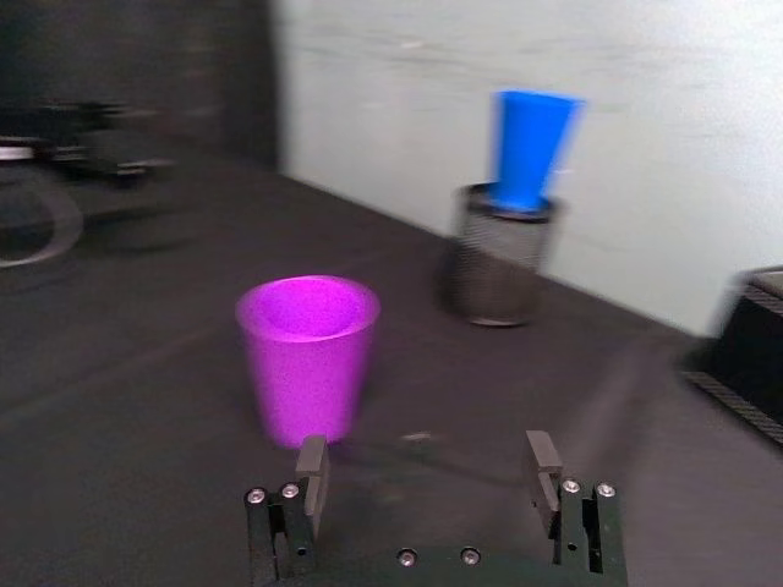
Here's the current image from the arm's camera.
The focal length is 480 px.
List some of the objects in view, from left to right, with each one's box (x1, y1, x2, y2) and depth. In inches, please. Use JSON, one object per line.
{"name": "purple cup", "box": [236, 275, 380, 448], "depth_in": 15.3}
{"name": "black mesh pencil holder", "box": [440, 183, 557, 327], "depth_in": 15.1}
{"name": "blue cup", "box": [491, 90, 581, 212], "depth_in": 13.8}

